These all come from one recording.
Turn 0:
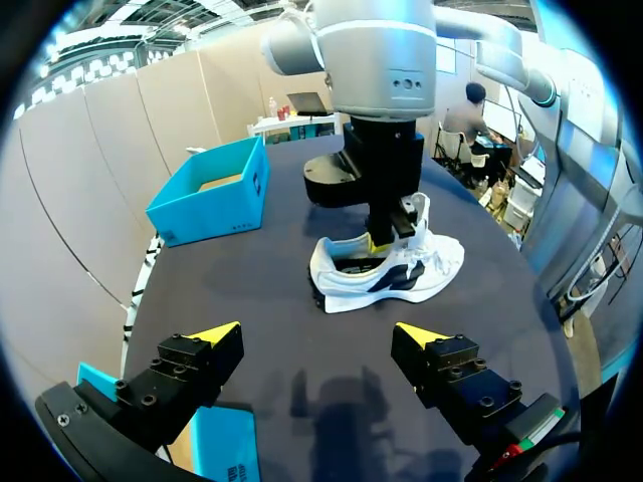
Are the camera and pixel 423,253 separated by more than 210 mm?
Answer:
yep
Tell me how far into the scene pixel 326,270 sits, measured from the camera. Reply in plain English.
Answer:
289 mm.
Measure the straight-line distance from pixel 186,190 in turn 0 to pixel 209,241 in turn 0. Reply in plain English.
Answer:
About 290 mm apart.
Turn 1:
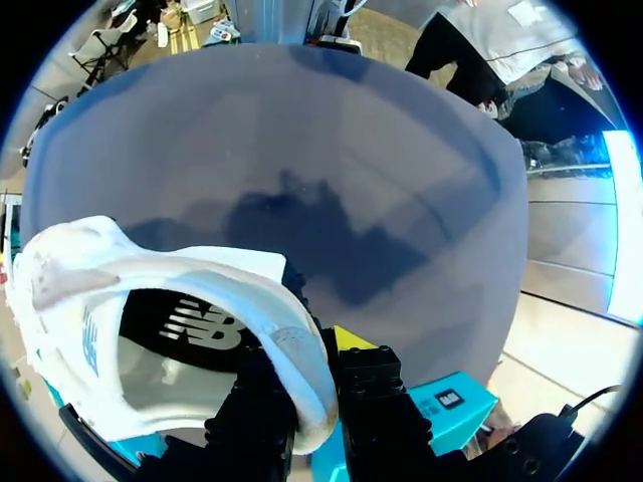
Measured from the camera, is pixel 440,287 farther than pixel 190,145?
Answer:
yep
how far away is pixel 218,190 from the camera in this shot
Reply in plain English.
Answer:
Pixel 218,190 sits about 253 mm away.
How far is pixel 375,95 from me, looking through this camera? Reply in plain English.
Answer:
It's 279 mm away.
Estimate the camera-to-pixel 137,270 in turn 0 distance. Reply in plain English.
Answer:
Maybe 1424 mm.
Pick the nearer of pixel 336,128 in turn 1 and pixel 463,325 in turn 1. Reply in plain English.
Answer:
Should be pixel 336,128 in turn 1.
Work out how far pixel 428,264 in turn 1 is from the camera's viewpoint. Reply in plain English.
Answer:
Maybe 320 mm.
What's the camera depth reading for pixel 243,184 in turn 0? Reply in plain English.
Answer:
About 424 mm from the camera.
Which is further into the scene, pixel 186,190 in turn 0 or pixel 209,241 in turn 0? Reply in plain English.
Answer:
pixel 186,190 in turn 0
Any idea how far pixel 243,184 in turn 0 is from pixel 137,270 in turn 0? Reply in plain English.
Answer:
1863 mm
